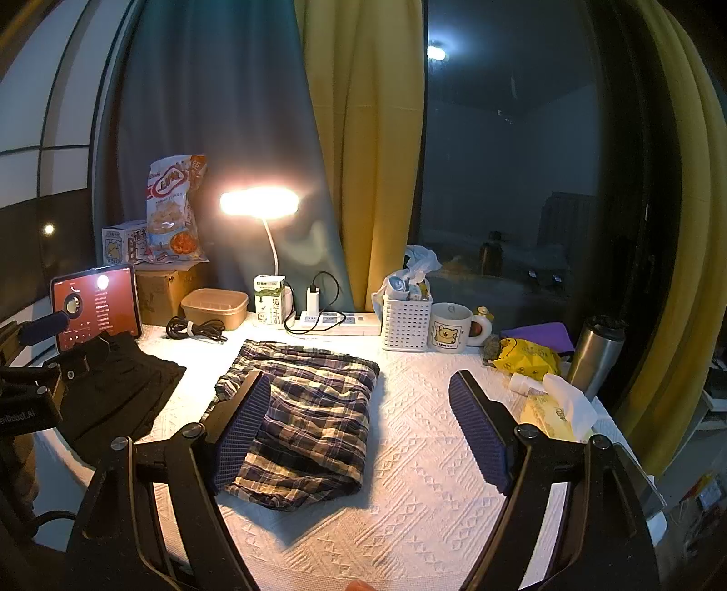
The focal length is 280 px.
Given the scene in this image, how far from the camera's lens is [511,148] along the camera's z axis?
2.476ft

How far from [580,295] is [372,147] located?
0.873m

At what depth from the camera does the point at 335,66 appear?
429 mm

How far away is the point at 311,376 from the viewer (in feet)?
1.382

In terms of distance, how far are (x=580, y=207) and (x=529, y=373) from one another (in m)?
0.771

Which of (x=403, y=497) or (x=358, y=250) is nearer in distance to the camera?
(x=403, y=497)

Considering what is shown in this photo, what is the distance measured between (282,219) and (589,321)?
62.8 cm

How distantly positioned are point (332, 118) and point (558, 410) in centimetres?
65.4

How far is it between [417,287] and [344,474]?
384 millimetres

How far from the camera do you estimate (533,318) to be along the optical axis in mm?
784

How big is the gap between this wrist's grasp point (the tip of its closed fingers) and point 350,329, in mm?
505

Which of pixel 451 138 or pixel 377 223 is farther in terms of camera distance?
pixel 451 138

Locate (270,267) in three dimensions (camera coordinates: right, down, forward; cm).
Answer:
(-22.0, -7.3, 66.0)

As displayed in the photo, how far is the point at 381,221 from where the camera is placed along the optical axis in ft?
1.799

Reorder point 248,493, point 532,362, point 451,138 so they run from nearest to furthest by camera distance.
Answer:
point 248,493, point 532,362, point 451,138

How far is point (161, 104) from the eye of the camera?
494 millimetres

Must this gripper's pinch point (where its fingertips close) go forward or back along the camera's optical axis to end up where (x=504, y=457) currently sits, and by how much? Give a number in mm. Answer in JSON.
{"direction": "back", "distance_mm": 66}

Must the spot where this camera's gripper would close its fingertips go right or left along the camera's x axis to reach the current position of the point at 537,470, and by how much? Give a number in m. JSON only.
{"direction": "right", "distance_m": 0.045}

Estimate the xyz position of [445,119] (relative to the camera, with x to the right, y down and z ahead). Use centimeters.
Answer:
(26.7, -55.9, 71.9)

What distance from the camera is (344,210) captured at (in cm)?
57.8

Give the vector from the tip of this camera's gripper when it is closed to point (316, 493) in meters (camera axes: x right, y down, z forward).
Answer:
(-0.049, 0.180, 0.123)

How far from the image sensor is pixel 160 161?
0.563m

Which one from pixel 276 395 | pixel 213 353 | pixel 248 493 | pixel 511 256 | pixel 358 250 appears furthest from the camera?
pixel 511 256

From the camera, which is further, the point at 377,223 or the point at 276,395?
the point at 377,223

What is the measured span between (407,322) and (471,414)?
18.46 inches

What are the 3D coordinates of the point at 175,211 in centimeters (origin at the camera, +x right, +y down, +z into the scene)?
(-46.2, -21.5, 56.6)

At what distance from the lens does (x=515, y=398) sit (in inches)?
16.52
